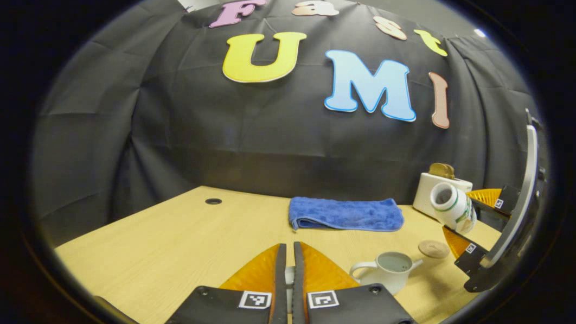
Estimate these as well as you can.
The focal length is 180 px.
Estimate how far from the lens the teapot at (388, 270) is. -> In this image, the depth of the teapot at (388, 270) is roughly 0.160m.
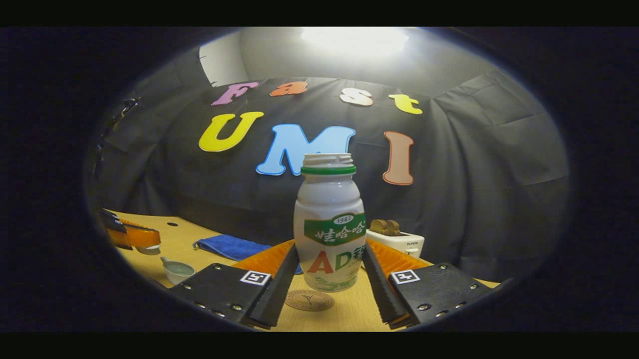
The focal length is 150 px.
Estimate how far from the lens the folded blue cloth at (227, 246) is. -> In this image, the depth of the folded blue cloth at (227, 246) is roughly 0.320m.
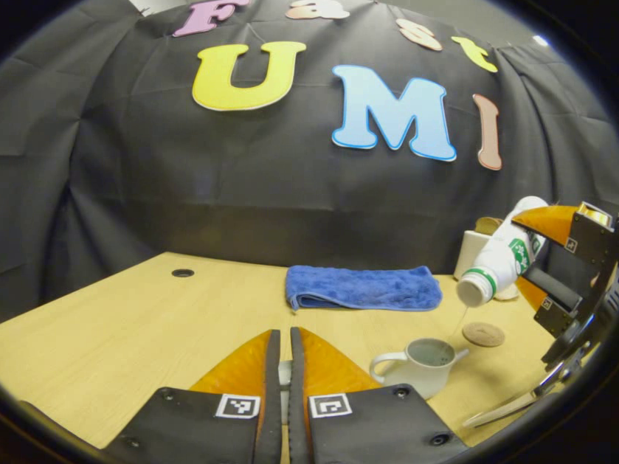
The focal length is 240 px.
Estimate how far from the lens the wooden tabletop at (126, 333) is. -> In this image, the depth of the wooden tabletop at (126, 333) is roughly 0.247m.
